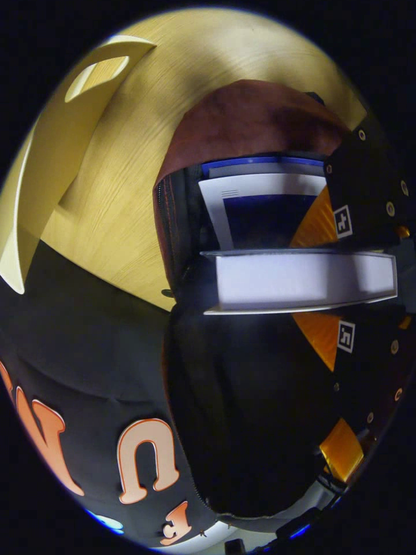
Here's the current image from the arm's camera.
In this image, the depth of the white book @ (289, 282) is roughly one hundred millimetres.
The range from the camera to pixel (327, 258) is ninety millimetres.
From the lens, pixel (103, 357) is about three hundred eighty-two millimetres away.
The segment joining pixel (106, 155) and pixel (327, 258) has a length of two hundred sixty-five millimetres.
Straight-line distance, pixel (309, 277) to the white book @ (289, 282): fifteen millimetres.
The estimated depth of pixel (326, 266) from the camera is ninety millimetres.
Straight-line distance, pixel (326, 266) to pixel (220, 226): one hundred twenty-seven millimetres.
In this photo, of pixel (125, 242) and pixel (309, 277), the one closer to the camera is pixel (309, 277).
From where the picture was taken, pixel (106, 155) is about one hundred fifty-five millimetres away.
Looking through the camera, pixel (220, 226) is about one hundred ninety millimetres away.
